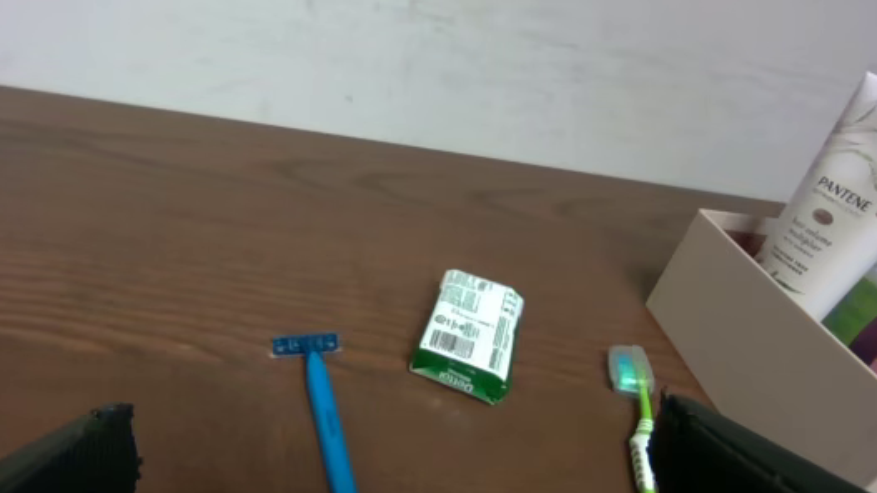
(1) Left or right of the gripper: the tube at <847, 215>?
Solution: right
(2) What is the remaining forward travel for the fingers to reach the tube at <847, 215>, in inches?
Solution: 8.0 inches
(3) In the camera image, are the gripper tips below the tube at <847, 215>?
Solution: yes
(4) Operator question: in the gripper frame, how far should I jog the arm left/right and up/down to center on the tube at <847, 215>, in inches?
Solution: right: 10.2 inches, down: 1.9 inches
